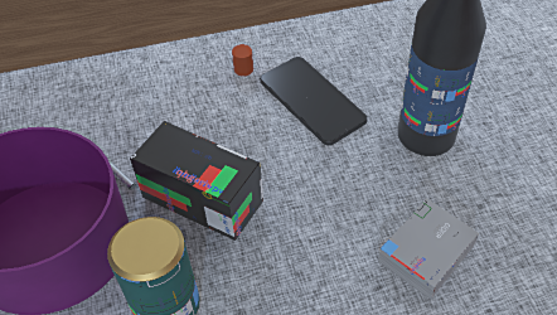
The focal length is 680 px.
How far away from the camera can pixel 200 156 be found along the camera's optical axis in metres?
0.748

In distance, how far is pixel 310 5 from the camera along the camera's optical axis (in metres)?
2.305

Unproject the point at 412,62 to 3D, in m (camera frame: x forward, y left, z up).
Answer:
(0.743, -0.148, 0.106)

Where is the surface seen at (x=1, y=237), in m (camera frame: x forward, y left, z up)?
(0.779, 0.292, -0.086)

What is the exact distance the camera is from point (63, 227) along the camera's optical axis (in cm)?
78.4

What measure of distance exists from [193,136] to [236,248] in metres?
0.131

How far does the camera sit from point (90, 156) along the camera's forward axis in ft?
2.504

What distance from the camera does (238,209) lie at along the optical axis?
740mm

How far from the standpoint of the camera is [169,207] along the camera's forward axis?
791 mm

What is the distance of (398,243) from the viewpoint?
0.724 m

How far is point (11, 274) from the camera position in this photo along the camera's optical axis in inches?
25.74

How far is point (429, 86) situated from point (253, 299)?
29.7cm

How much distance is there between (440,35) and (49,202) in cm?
46.8

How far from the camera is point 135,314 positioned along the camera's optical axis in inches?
26.88

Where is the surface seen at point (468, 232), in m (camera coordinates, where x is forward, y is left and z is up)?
(0.729, -0.208, -0.083)
